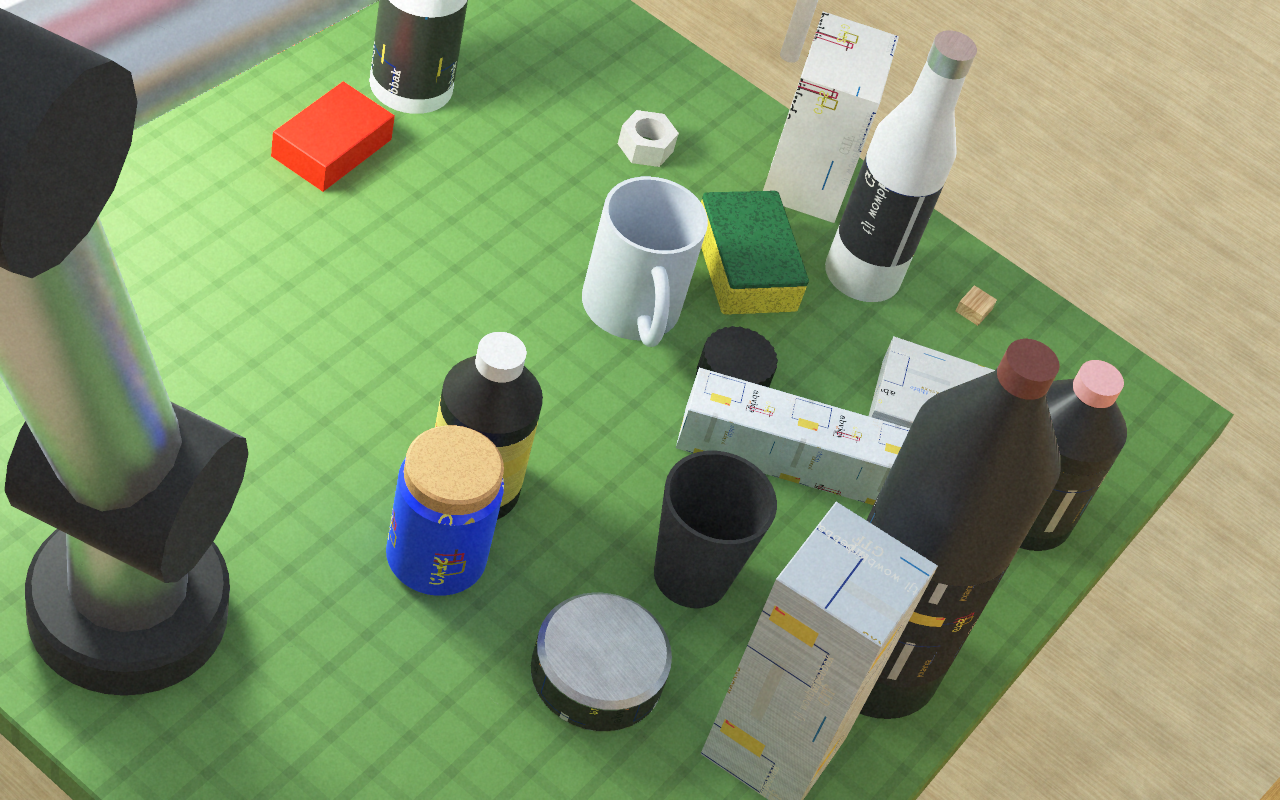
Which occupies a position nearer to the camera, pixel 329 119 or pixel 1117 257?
pixel 329 119

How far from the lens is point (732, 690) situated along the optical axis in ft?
4.051

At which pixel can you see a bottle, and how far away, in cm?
(901, 178), 147.0 cm

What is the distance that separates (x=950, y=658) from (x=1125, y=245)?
167.4cm

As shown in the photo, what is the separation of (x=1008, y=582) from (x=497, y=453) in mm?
381

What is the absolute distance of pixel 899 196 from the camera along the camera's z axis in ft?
4.863

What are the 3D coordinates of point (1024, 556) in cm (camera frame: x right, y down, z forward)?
(26.7, 10.8, 144.4)

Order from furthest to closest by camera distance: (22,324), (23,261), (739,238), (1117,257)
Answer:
1. (1117,257)
2. (739,238)
3. (22,324)
4. (23,261)

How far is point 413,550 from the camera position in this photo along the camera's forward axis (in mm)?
1296

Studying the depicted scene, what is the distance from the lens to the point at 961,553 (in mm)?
1195

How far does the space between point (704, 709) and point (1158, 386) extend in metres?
0.479

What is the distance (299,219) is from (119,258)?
0.436ft

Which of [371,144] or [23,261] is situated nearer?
[23,261]

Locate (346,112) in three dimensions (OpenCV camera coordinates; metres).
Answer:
(-0.218, -0.214, 1.550)

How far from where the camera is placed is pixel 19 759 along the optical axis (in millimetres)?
2082

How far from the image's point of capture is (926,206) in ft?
4.908

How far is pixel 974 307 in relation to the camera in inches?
61.82

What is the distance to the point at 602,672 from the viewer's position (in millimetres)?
1279
